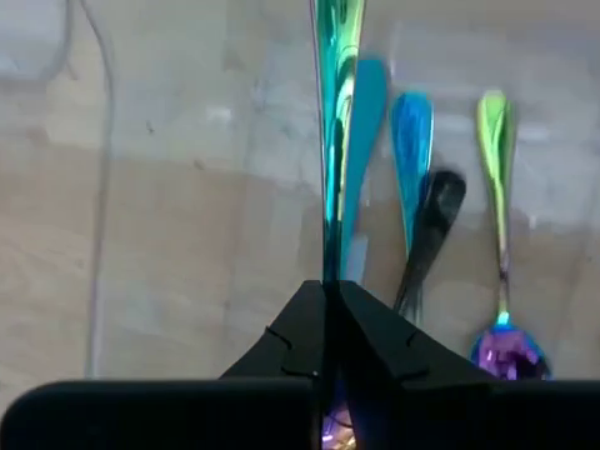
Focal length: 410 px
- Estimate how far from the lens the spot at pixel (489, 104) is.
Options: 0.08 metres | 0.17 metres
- 0.17 metres
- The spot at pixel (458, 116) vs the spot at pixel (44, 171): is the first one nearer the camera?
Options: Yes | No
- Yes
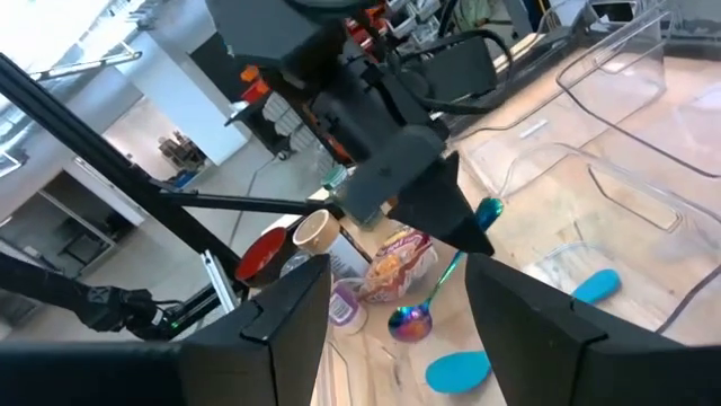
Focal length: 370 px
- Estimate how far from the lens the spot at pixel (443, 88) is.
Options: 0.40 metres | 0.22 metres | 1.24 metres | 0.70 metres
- 0.22 metres
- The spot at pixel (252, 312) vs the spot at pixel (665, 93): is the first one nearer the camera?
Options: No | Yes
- Yes
